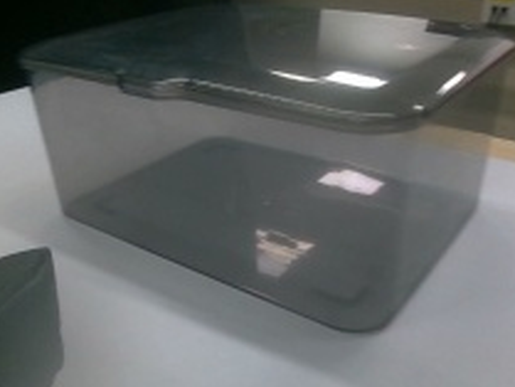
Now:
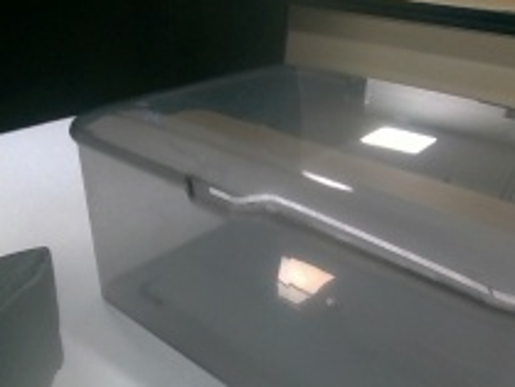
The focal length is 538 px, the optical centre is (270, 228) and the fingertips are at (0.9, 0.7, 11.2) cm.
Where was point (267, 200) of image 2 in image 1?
[182, 81]
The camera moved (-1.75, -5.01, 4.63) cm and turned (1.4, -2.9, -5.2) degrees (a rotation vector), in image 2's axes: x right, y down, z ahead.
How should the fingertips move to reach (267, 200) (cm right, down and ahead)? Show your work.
In image 1: (182, 81)
Lens distortion: small
Without the rotation = (182, 81) rotated by (-1.4, 2.9, 5.2) degrees = (223, 90)
Disparity in y = 90 - 200 = -110 px
Pixels from centre = 90 - 228 = -138 px
Depth = (focal length · move down - pixels from centre · move ahead) / disparity = (538 · (-5.01) - (-138) · 4.63) / (-110) = (-2695.38 - (-638.94)) / (-110) = -2056.44 / (-110) = 18.7 cm
Right of the camera = (x - centre x) · depth / focal length = (267 - 270) · 18.7 / 538 = -0.1 cm
Down from the camera = (y - centre y) · depth / focal length = (200 - 228) · 18.7 / 538 = -1.0 cm
Offset = (right, down, depth) - fingertips = (-0.1, -1.0, 18.7) - (0.9, 0.7, 11.2) = (-1.0, -1.7, 7.5) cm
Between the fingers? no
